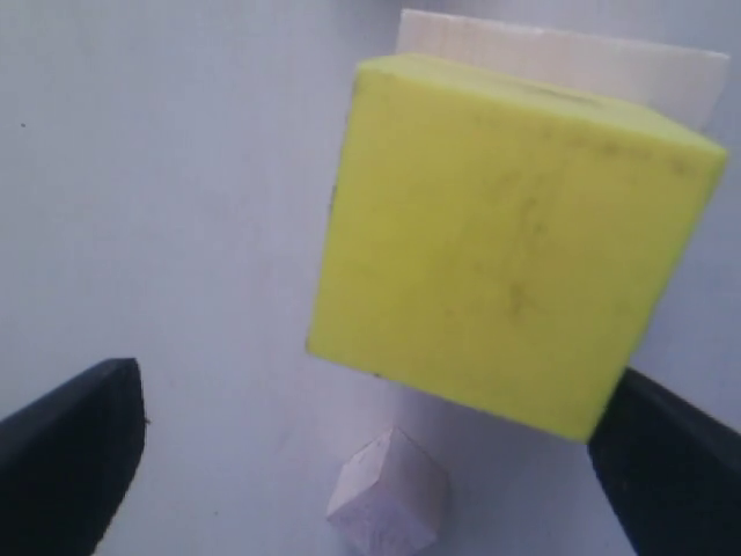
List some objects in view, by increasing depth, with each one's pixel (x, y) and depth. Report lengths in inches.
yellow cube: [500, 244]; 3.9 in
white rectangular block: [684, 85]; 5.5 in
small white block: [388, 499]; 9.9 in

